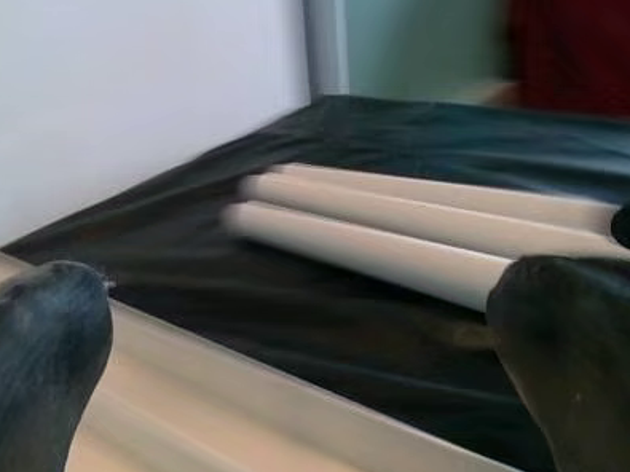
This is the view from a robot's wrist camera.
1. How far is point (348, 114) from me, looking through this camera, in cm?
The camera sees point (348, 114) at a depth of 80.6 centimeters.
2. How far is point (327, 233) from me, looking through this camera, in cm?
The camera sees point (327, 233) at a depth of 42.4 centimeters.
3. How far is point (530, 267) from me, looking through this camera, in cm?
The camera sees point (530, 267) at a depth of 9.5 centimeters.
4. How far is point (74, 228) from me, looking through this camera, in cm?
The camera sees point (74, 228) at a depth of 56.0 centimeters.
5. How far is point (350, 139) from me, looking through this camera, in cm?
The camera sees point (350, 139) at a depth of 73.5 centimeters.
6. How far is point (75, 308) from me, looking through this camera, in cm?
The camera sees point (75, 308) at a depth of 8.2 centimeters.
